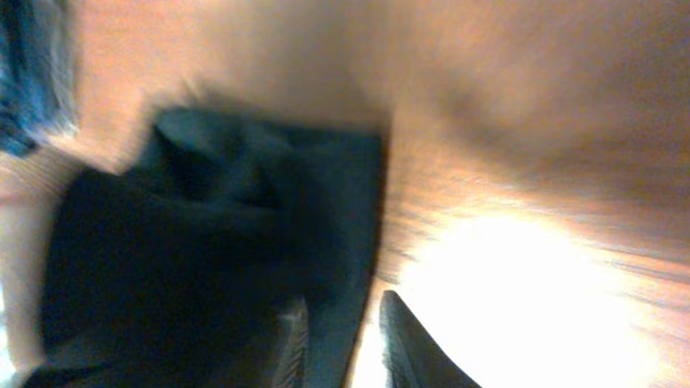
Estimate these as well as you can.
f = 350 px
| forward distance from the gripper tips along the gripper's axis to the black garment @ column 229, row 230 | 8.6 centimeters |
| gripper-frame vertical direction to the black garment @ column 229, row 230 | down |
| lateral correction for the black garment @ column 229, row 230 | left |
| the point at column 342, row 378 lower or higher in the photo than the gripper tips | lower |
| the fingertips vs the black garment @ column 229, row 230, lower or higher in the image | lower |
